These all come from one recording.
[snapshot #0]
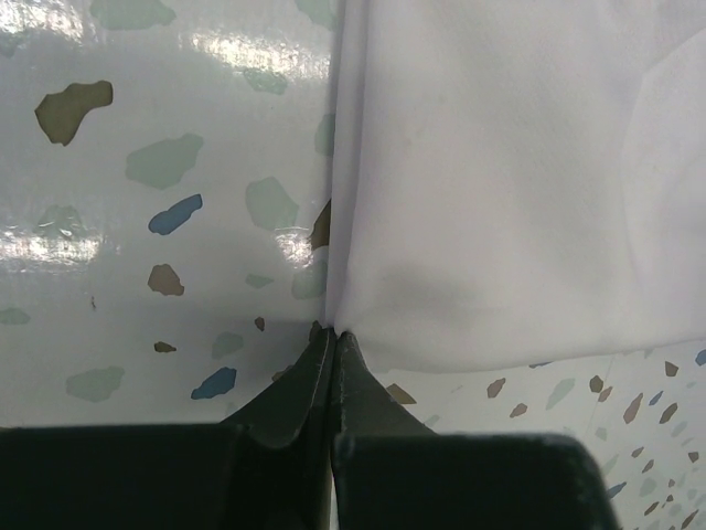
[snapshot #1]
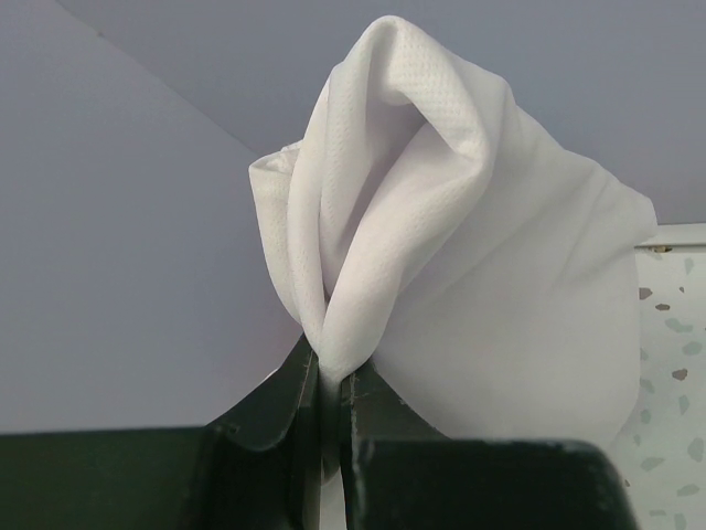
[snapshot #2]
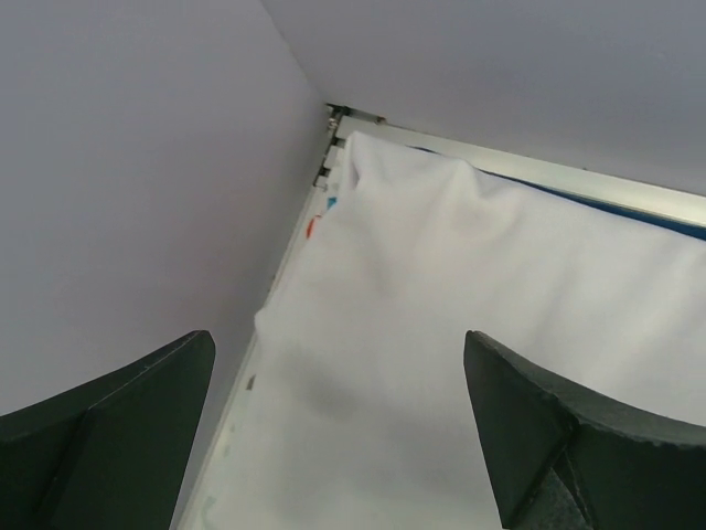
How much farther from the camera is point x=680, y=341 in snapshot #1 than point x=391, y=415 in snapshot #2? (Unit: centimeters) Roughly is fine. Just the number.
6

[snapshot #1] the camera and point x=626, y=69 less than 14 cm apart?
Nope.

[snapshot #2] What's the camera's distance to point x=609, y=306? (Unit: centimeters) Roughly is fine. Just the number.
27

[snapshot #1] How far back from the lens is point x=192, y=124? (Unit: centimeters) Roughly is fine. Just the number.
45

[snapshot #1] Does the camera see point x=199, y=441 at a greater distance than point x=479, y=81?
Nope.

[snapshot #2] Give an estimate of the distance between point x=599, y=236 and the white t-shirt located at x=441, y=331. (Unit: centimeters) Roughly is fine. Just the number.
12

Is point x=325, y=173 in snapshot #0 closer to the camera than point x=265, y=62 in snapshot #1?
Yep.

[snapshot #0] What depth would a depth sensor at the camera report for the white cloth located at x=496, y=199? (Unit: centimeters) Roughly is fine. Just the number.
15

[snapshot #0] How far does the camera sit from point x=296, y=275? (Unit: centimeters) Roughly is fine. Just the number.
14

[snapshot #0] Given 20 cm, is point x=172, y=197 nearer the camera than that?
Yep.

